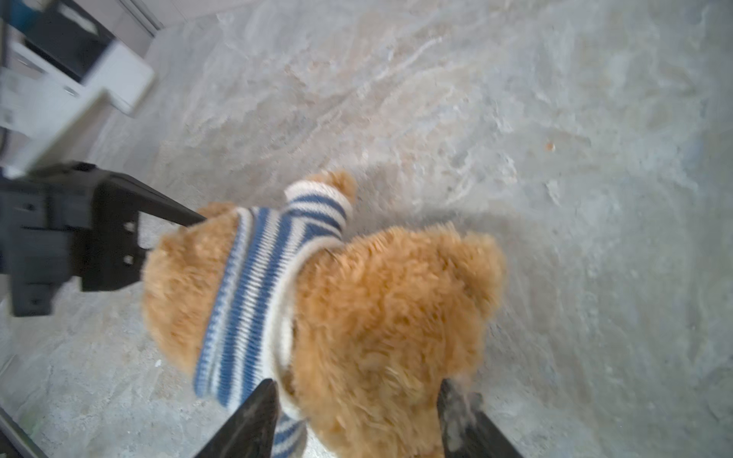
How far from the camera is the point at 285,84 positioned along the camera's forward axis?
0.373 m

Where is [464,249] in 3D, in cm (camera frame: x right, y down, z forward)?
(6.0, 0.2, 13.8)

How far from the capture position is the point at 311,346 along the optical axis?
0.127 m

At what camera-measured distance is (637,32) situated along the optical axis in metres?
0.229

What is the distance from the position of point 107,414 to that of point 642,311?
0.506 meters

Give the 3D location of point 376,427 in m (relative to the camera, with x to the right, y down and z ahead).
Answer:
(0.011, 0.078, 0.118)

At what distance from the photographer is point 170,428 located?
259 millimetres

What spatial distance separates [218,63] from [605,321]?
0.610 metres

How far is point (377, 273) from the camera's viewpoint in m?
0.133

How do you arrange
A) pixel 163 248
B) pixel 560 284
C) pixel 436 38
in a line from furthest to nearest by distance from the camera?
pixel 436 38 > pixel 560 284 > pixel 163 248

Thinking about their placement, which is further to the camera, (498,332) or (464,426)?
(498,332)

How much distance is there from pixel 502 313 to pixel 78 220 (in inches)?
10.88

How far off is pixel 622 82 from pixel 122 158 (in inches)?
27.08

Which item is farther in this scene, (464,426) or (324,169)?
(324,169)

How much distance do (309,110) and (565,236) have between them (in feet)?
1.011

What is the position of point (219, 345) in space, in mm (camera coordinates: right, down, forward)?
(-68, 47, 132)

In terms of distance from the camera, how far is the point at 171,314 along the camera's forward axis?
0.468ft

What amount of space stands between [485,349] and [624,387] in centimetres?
7.9

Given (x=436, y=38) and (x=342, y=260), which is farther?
(x=436, y=38)

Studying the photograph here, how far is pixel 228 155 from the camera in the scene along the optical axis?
0.365 meters

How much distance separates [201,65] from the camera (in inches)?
18.71

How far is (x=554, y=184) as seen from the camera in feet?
0.695

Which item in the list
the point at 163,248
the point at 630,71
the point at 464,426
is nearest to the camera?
the point at 464,426
